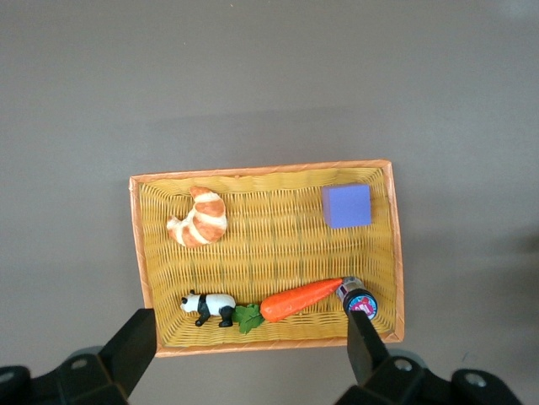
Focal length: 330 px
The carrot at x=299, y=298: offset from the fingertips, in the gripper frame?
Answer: The TCP reaches the carrot at x=299, y=298 after a tool-frame translation of 5.4 centimeters to the right, 12.0 centimeters down and 36.1 centimeters forward.
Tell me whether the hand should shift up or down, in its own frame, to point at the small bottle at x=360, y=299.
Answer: In the gripper frame, the vertical direction toward the small bottle at x=360, y=299 is down.
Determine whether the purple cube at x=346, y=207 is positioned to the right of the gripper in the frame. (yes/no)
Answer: yes
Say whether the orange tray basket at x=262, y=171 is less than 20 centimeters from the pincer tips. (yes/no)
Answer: no
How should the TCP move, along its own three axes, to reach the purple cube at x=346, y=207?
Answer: Using the gripper's own axes, the move from the fingertips to the purple cube at x=346, y=207 is 12.0 centimeters to the right, 3.2 centimeters up and 32.5 centimeters forward.
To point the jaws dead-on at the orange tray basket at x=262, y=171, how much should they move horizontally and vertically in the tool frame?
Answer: The sideways and vertical offset from the gripper's axis to the orange tray basket at x=262, y=171 is 0.5 centimeters to the left and 8.5 centimeters up.
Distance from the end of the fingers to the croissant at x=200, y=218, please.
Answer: The fingertips are 35.5 centimeters from the croissant at x=200, y=218.
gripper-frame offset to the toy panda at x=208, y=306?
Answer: The fingertips will meet the toy panda at x=208, y=306 after a gripper-frame move of 9.4 centimeters to the left, 13.3 centimeters down and 35.5 centimeters forward.
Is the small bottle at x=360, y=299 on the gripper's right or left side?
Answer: Confirmed: right.
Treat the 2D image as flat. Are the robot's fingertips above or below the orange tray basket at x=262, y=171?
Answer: The robot's fingertips appear below the orange tray basket at x=262, y=171 in the 2D image.
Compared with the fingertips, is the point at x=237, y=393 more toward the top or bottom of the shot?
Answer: The point at x=237, y=393 is nearer the bottom of the shot than the fingertips.
